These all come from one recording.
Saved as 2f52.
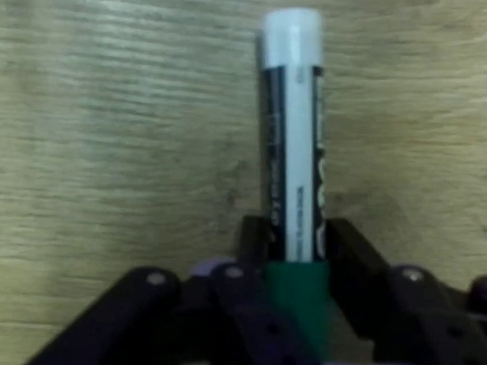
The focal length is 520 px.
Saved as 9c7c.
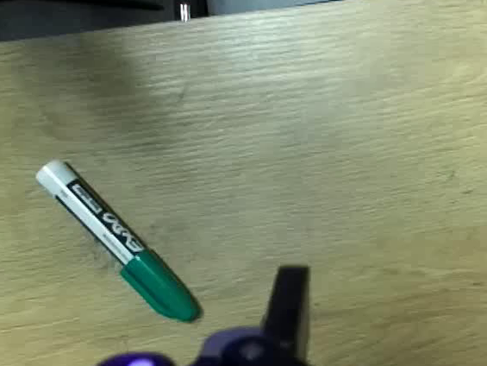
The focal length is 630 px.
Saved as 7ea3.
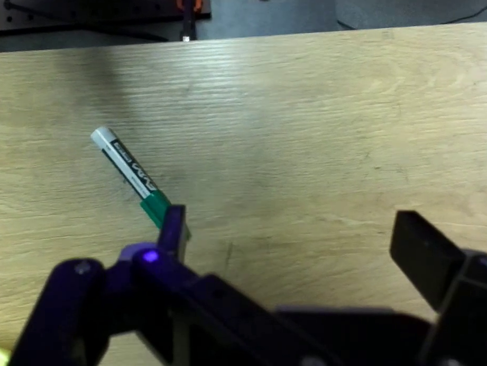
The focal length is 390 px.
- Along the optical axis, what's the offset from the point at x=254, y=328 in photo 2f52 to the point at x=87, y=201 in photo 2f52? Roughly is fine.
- 7 centimeters
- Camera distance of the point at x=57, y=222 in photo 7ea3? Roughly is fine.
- 35 centimeters
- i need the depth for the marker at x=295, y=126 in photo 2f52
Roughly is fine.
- 16 centimeters
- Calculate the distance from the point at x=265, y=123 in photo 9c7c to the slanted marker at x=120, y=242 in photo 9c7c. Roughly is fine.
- 12 centimeters
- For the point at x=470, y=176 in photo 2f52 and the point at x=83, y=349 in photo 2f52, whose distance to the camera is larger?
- the point at x=470, y=176 in photo 2f52
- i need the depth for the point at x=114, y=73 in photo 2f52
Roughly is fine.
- 17 centimeters
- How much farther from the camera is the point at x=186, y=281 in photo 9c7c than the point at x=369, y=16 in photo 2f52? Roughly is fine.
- 24 centimeters
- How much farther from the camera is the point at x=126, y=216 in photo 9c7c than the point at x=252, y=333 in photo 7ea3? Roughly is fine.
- 34 centimeters
